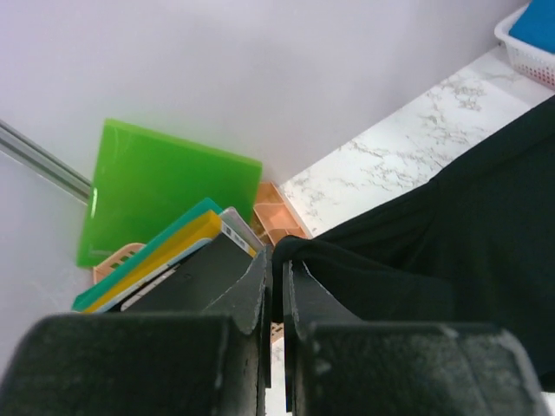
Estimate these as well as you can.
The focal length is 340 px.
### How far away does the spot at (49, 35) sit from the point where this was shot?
48.7cm

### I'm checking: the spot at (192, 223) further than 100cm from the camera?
no

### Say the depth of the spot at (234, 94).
65.1cm

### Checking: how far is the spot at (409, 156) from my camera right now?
75.1cm

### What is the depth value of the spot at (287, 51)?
63.2cm

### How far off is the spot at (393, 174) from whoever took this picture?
74.5cm

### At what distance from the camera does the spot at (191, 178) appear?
64.8cm

